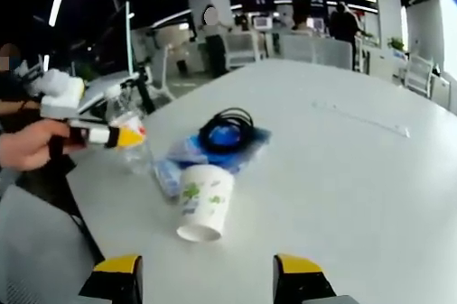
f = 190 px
Input: If a sheet slid horizontally across the camera's lens and covered the bottle at (123,114) before the paper cup at (207,185), which side did it come in from, right or left?
A) right B) left
Output: B
Input: With pixel columns counted from the left edge, is the bottle at (123,114)'s column minus the centre column positive or negative?
A) negative B) positive
Output: A
